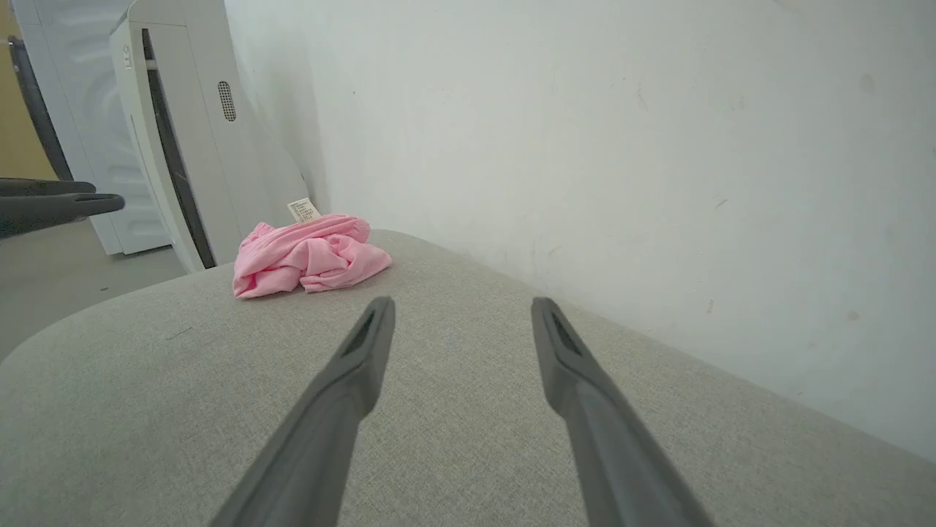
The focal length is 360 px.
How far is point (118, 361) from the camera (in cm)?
30.0
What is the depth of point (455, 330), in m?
0.341
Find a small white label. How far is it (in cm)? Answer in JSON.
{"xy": [303, 210], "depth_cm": 40.1}
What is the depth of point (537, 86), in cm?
52.2
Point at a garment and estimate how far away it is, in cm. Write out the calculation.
Location: (306, 257)
Opposite edges: (306, 223), (314, 292)
Apparent span = √((314 − 306)² + (292 − 223)²) = 69 px
True span ≈ 7.7 cm
Distance from the camera = focal length × true span / apparent span = 360 × 7.7 / 69 = 40.2 cm
